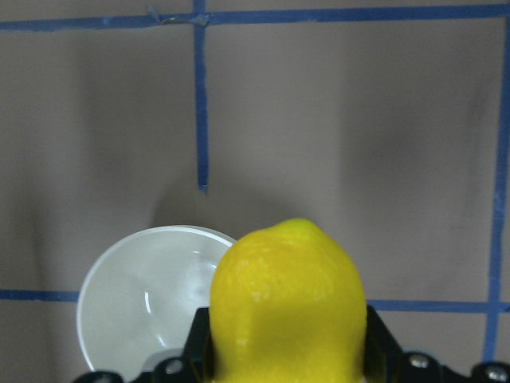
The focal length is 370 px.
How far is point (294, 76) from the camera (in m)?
0.30
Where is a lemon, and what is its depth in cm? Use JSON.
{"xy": [288, 310], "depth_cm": 13.3}
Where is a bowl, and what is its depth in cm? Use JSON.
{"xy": [142, 291], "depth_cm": 31.7}
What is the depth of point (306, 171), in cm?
30.8
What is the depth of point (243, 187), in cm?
31.4
